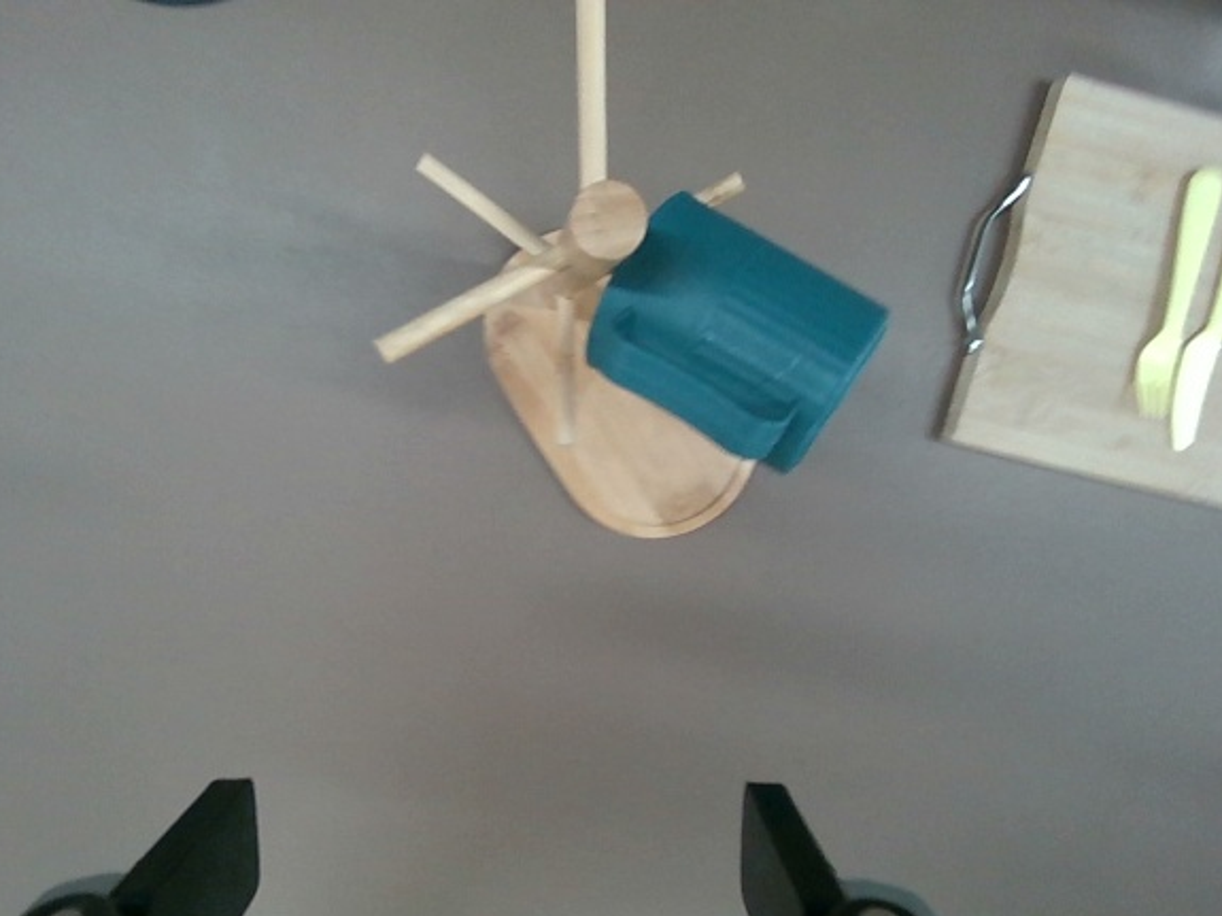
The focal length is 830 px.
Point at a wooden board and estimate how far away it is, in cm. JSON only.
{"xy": [1046, 394], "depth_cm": 55.4}
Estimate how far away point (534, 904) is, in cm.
62.4
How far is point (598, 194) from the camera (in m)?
0.25
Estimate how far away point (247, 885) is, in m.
0.15
